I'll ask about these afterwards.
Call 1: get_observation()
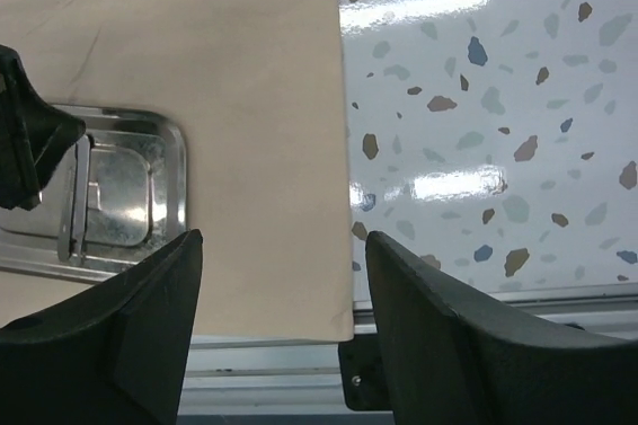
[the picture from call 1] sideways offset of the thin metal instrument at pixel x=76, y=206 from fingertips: Left 19.3 cm
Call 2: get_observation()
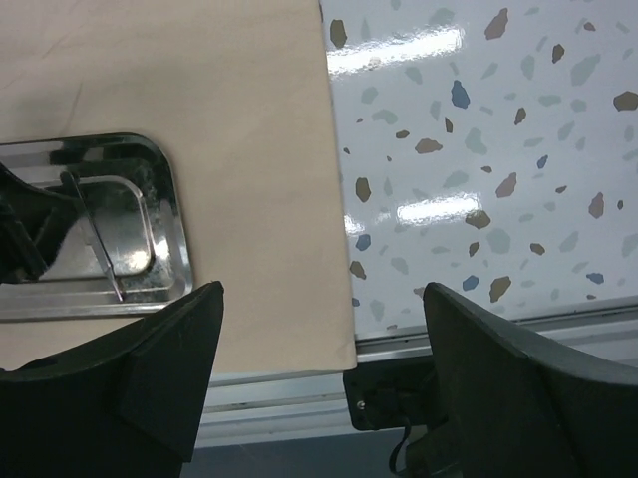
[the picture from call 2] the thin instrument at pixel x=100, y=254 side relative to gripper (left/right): Left
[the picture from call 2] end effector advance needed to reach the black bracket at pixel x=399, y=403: 4.0 cm
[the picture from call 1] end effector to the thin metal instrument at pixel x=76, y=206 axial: 16.5 cm
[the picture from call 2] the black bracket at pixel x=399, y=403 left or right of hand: Right
